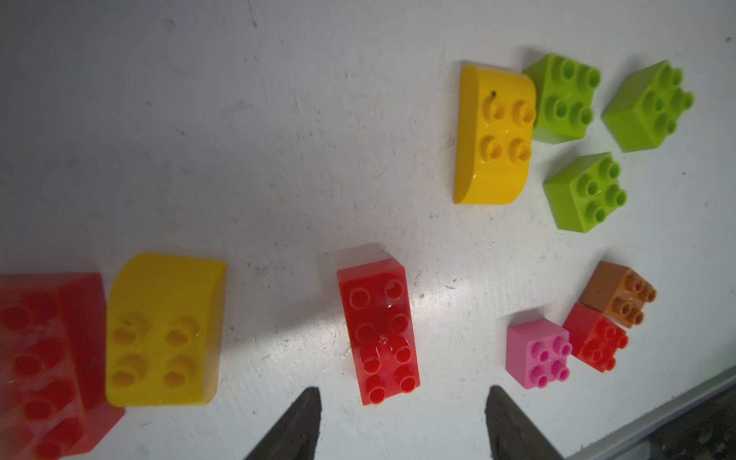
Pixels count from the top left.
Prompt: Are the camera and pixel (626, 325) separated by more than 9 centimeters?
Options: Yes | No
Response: Yes

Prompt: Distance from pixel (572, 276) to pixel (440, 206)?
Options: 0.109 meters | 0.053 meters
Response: 0.109 meters

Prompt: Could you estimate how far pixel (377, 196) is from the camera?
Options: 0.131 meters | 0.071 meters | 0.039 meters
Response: 0.131 meters

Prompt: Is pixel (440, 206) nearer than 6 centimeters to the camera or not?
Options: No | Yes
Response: No

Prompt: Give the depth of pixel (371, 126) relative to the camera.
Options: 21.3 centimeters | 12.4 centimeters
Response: 12.4 centimeters

